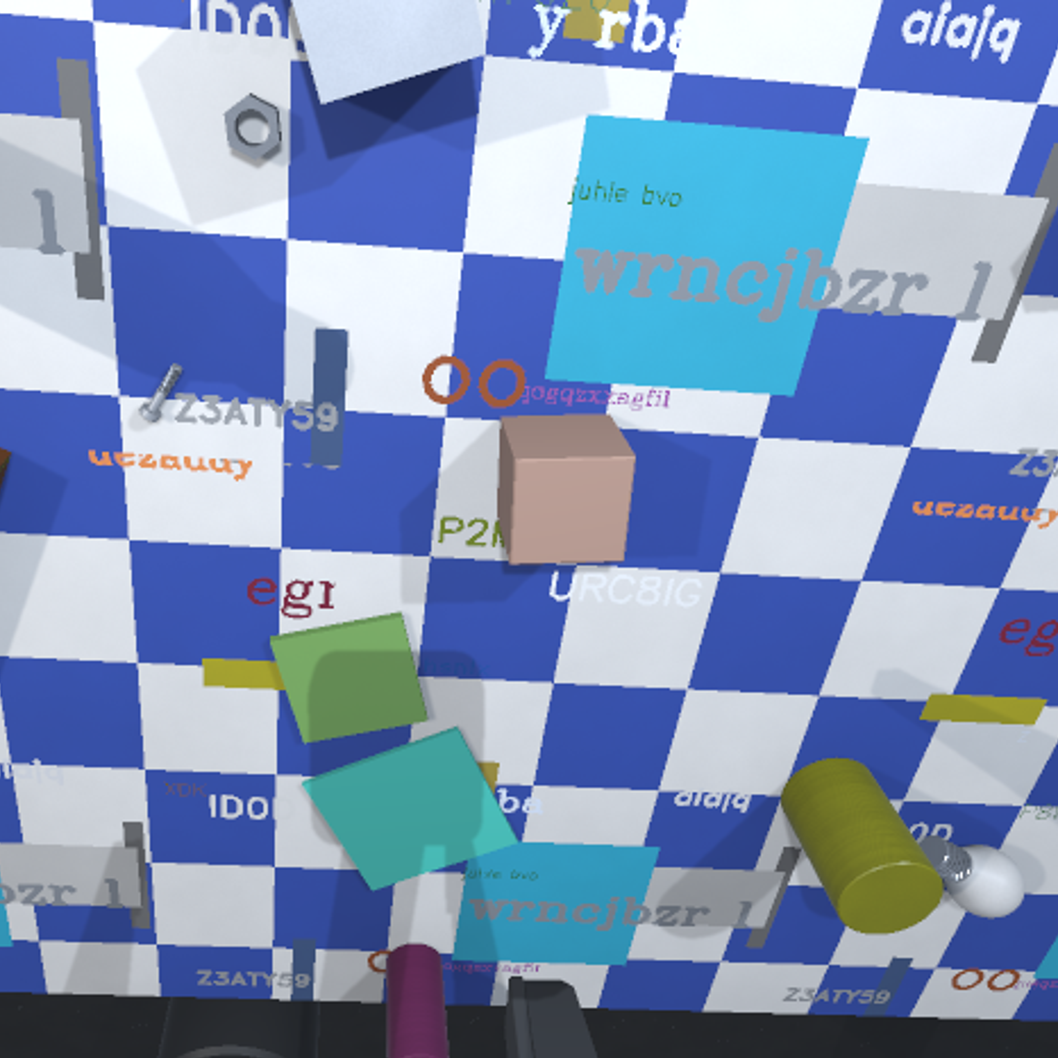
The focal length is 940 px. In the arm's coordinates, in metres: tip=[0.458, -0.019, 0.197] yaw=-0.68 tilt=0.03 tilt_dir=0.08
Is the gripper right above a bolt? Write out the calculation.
Bolt: at (160, 396)
Where the gripper would land: (303, 346)
Gap right in the image: about -0.051 m
Gap up in the image: about -0.016 m
Image right, in the arm's axes = (cos(yaw), sin(yaw)) = (cos(-0.68), sin(-0.68)) = (0.778, -0.629)
Image up, in the arm's axes = (-sin(yaw), cos(yaw)) = (0.629, 0.778)
Move = gap right * image right + gap up * image up = -0.051 * (0.778, -0.629) + (-0.016) * (0.629, 0.778) = (-0.050, 0.020) m
Goal = tip + move = (0.458, -0.019) + (-0.050, 0.020) = (0.408, 0.001) m
Distance to move = sqrt((-0.050)^2 + 0.020^2) = 0.054 m
Lined up (within 0.02 m)? 0.054 >= 0.02, so no
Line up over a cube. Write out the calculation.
Cube: at (564, 489)
Where the gripper would land: (303, 346)
Gap right in the image: about 0.088 m
Gap up in the image: about -0.038 m
Image right, in the arm's axes = (cos(yaw), sin(yaw)) = (cos(-0.68), sin(-0.68)) = (0.778, -0.629)
Image up, in the arm's axes = (-sin(yaw), cos(yaw)) = (0.629, 0.778)
Move = gap right * image right + gap up * image up = 0.088 * (0.778, -0.629) + (-0.038) * (0.629, 0.778) = (0.045, -0.085) m
Goal = tip + move = (0.458, -0.019) + (0.045, -0.085) = (0.503, -0.104) m
Distance to move = sqrt(0.045^2 + (-0.085)^2) = 0.096 m
Lined up to begin with (within 0.02 m)? 0.096 >= 0.02, so no
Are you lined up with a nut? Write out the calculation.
Nut: at (239, 139)
Where the gripper would land: (303, 346)
Gap right in the image: about -0.016 m
Gap up in the image: about 0.068 m
Image right, in the arm's axes = (cos(yaw), sin(yaw)) = (cos(-0.68), sin(-0.68)) = (0.778, -0.629)
Image up, in the arm's axes = (-sin(yaw), cos(yaw)) = (0.629, 0.778)
Move = gap right * image right + gap up * image up = -0.016 * (0.778, -0.629) + 0.068 * (0.629, 0.778) = (0.030, 0.063) m
Goal = tip + move = (0.458, -0.019) + (0.030, 0.063) = (0.488, 0.044) m
Distance to move = sqrt(0.030^2 + 0.063^2) = 0.070 m
Lined up (within 0.02 m)? 0.070 >= 0.02, so no
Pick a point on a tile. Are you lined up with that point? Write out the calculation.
Tile: at (350, 677)
Where the gripper would land: (303, 346)
Gap right in the image: about 0.013 m
Gap up in the image: about -0.143 m
Image right, in the arm's axes = (cos(yaw), sin(yaw)) = (cos(-0.68), sin(-0.68)) = (0.778, -0.629)
Image up, in the arm's axes = (-sin(yaw), cos(yaw)) = (0.629, 0.778)
Move = gap right * image right + gap up * image up = 0.013 * (0.778, -0.629) + (-0.143) * (0.629, 0.778) = (-0.080, -0.119) m
Goal = tip + move = (0.458, -0.019) + (-0.080, -0.119) = (0.378, -0.138) m
Distance to move = sqrt((-0.080)^2 + (-0.119)^2) = 0.143 m
Lined up (within 0.02 m)? 0.143 >= 0.02, so no
